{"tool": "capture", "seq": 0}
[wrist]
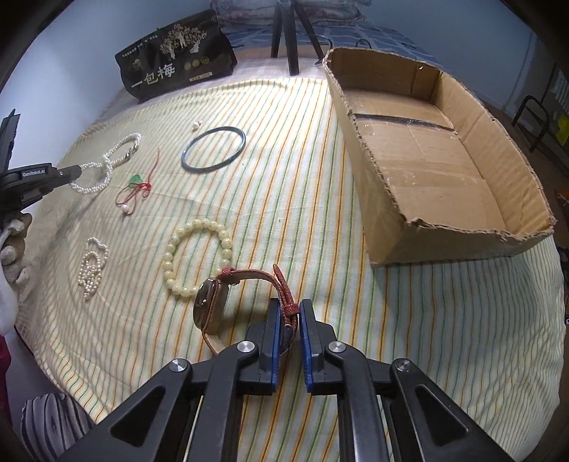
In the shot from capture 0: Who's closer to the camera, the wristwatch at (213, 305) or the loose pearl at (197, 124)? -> The wristwatch is nearer.
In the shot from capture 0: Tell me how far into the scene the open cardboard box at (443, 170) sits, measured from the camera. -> It's 16.1 centimeters away.
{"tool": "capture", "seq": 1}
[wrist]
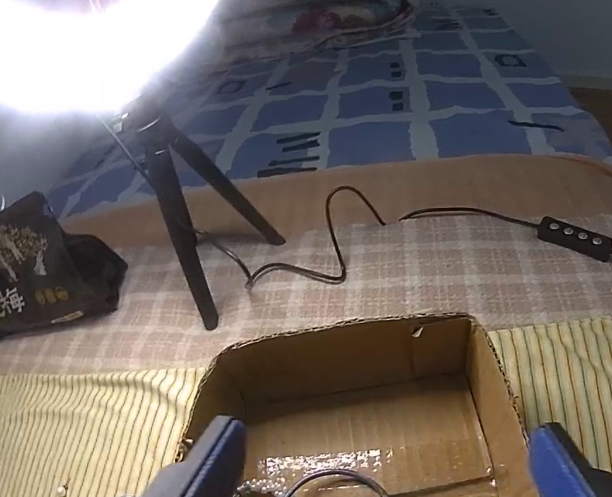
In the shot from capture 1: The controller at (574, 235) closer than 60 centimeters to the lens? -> yes
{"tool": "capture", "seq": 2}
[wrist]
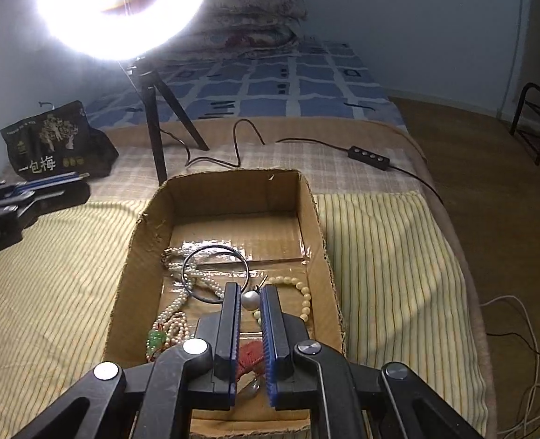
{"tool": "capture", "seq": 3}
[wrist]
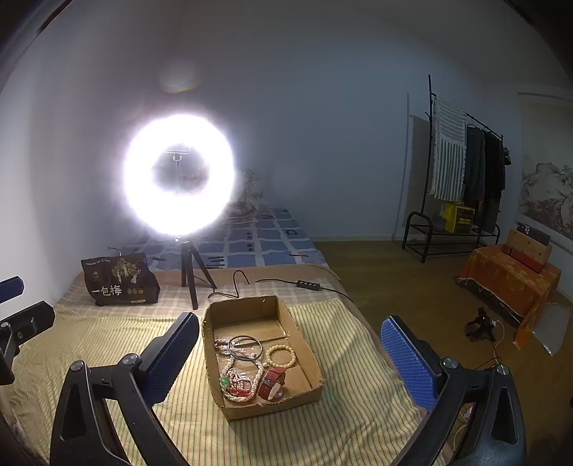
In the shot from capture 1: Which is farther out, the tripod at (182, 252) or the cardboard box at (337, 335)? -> The tripod is the farther one.
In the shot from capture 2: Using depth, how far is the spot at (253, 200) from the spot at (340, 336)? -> Looks like 20.6 centimeters.
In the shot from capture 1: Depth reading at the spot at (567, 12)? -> The camera is 117.6 centimeters from the spot at (567, 12).
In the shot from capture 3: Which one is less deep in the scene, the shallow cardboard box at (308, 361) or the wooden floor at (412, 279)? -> The shallow cardboard box.
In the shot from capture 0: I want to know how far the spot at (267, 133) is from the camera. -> Depth: 20.3 centimeters.
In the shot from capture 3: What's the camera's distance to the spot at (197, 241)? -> I'd estimate 103.3 centimeters.
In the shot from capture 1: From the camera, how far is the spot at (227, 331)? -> 36.3 centimeters from the camera.
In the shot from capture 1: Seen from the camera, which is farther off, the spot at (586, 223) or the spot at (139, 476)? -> That's the spot at (586, 223).
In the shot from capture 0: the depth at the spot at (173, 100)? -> Depth: 27.6 centimeters.
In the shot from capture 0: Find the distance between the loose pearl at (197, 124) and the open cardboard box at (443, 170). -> ~28.1 centimeters
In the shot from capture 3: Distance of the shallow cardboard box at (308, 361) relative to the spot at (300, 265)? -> Straight line: 47.1 centimeters.
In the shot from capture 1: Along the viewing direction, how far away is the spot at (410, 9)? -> That's 89.4 centimeters.
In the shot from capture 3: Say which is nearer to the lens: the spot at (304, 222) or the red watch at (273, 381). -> The red watch at (273, 381), I think.
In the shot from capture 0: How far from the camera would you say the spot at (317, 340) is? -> 7.9 centimeters, roughly.
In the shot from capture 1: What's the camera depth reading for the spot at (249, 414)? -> The depth is 28.3 centimeters.
